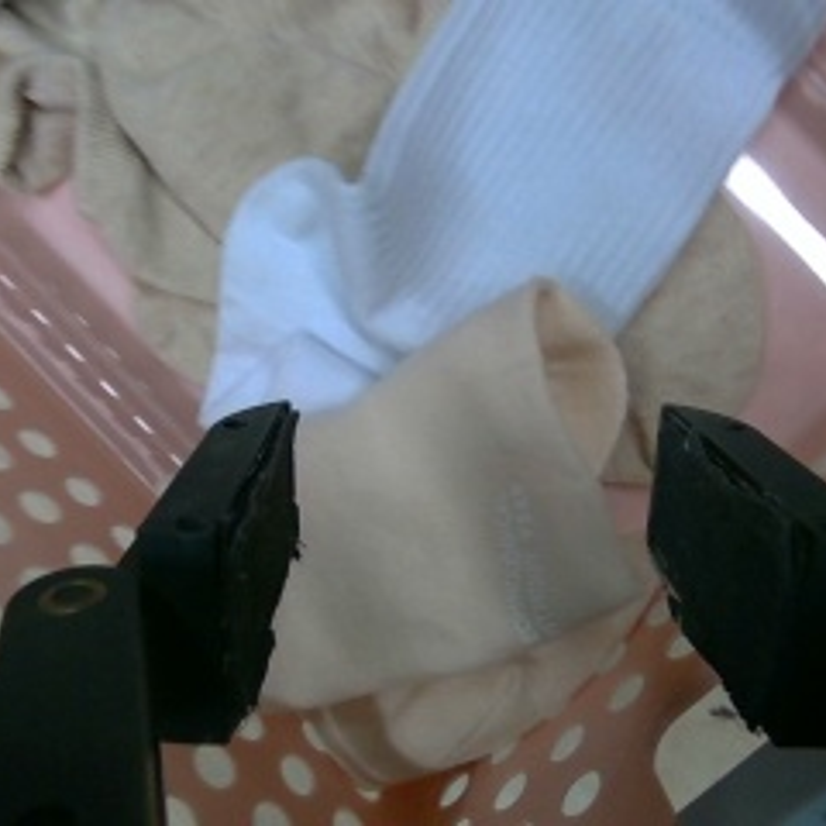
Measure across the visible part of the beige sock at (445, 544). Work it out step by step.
Actual span ≈ 5.7 cm
Opposite edges: (404, 364), (475, 669)
Apparent span = √((475 - 404)² + (669 - 364)²) = 313 px
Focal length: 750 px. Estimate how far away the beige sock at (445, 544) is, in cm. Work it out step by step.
Distance = focal length × actual span / apparent span = 750 × 5.7 / 313 = 13.7 cm
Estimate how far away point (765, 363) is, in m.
0.17
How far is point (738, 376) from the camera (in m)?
0.16
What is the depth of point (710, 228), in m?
0.16
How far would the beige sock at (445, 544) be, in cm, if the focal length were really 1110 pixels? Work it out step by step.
Distance = focal length × actual span / apparent span = 1110 × 5.7 / 313 = 20.2 cm
